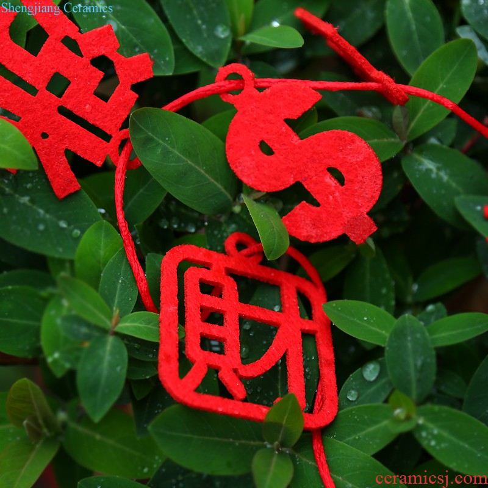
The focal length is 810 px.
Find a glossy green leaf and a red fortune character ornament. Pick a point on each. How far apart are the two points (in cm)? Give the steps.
Glossy green leaf: at (207, 438), depth: about 28.3 cm
Red fortune character ornament: at (301, 160), depth: about 30.7 cm
Offset in the image plane: about 10.5 cm
Depth offset = 30.7 - 28.3 = 2.4 cm
Distance = sqrt(offset in the image plane^2 + depth offset^2) = sqrt(10.5^2 + 2.4^2) = 10.8 cm
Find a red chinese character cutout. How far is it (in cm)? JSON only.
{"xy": [230, 329], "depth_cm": 29.7}
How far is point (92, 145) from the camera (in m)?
0.308
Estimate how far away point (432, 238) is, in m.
0.382
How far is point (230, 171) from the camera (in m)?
0.319
